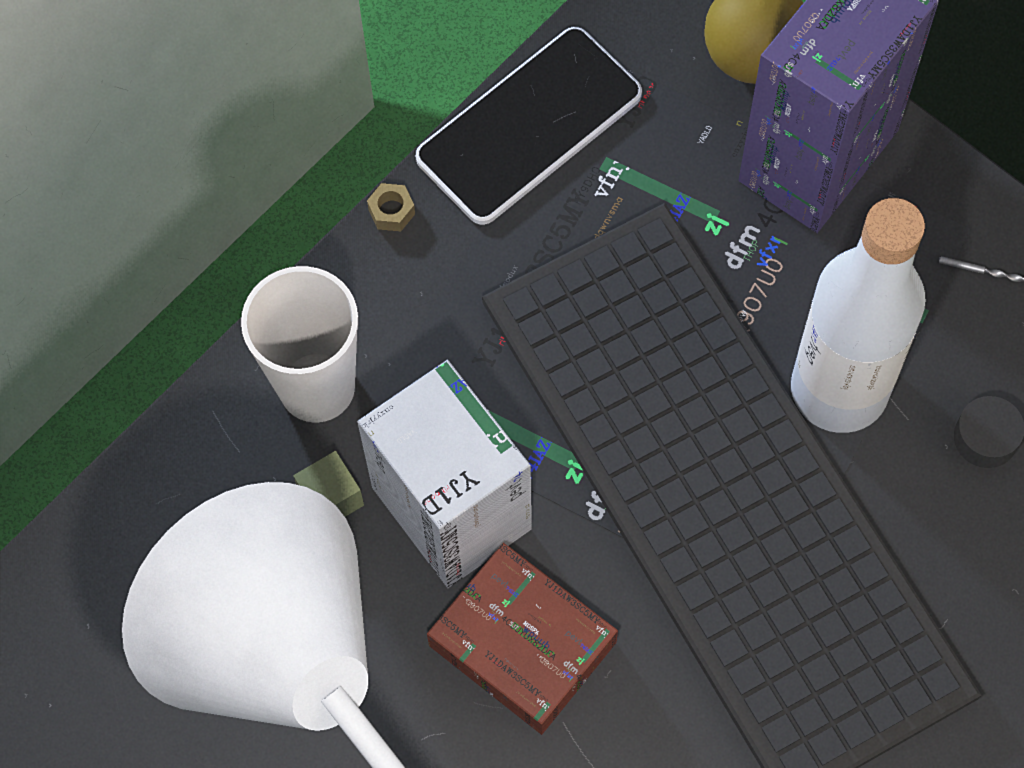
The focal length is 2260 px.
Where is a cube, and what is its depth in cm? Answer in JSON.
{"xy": [332, 483], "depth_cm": 132.9}
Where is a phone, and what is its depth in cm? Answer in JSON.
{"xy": [528, 125], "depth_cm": 143.5}
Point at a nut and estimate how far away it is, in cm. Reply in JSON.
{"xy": [391, 195], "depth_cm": 142.0}
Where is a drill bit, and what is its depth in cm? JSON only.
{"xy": [978, 269], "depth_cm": 139.9}
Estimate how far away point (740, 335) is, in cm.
137.5
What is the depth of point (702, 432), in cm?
135.0
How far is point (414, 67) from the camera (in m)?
2.276
